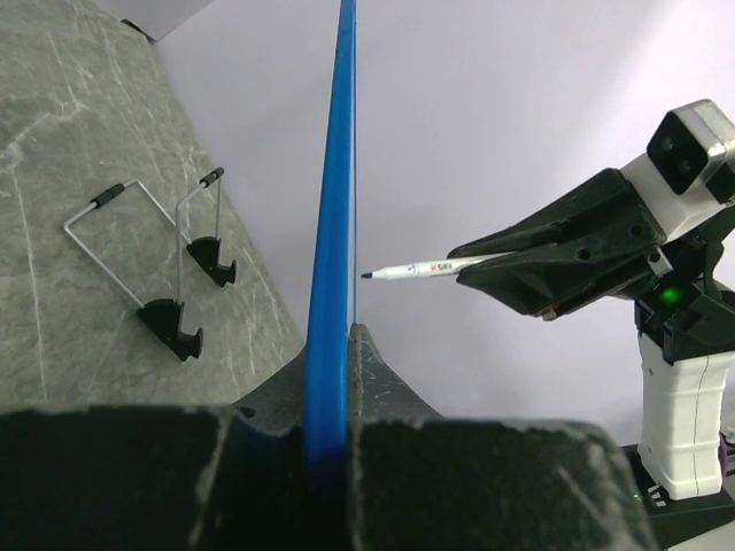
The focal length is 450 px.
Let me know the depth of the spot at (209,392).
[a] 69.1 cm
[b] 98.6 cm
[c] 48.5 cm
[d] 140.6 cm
[c] 48.5 cm
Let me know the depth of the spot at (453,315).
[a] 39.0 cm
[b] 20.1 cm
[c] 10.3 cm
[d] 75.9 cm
[d] 75.9 cm
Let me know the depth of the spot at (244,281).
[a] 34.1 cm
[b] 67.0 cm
[b] 67.0 cm
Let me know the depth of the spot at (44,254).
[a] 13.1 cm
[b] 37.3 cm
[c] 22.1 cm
[b] 37.3 cm
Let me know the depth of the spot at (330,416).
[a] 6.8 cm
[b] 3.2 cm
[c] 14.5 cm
[a] 6.8 cm
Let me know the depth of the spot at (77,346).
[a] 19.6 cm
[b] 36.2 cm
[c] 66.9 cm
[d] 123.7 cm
[b] 36.2 cm
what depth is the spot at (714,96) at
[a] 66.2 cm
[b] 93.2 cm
[a] 66.2 cm
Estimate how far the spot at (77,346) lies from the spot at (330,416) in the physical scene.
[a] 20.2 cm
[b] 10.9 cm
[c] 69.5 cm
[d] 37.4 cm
[d] 37.4 cm
